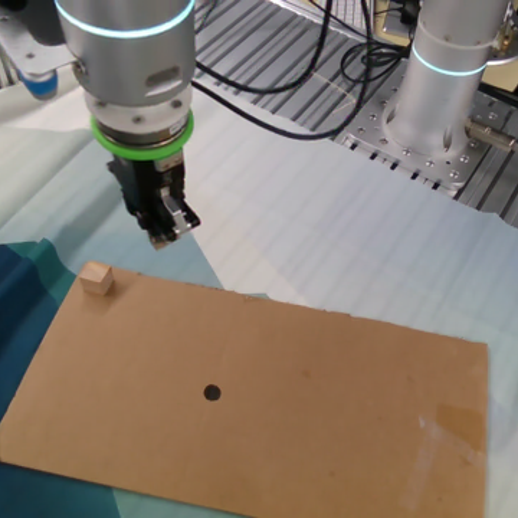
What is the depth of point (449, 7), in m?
0.942
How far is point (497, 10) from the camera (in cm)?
94.3
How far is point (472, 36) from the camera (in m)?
0.966
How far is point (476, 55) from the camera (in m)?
0.998
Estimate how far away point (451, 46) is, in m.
0.982
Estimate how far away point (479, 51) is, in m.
0.993
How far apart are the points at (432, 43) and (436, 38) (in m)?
0.014
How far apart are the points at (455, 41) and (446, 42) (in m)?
0.013
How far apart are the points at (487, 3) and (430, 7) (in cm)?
8.6
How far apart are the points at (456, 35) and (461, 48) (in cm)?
2.3
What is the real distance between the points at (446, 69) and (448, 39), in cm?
5.2
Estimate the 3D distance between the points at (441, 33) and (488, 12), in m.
0.075
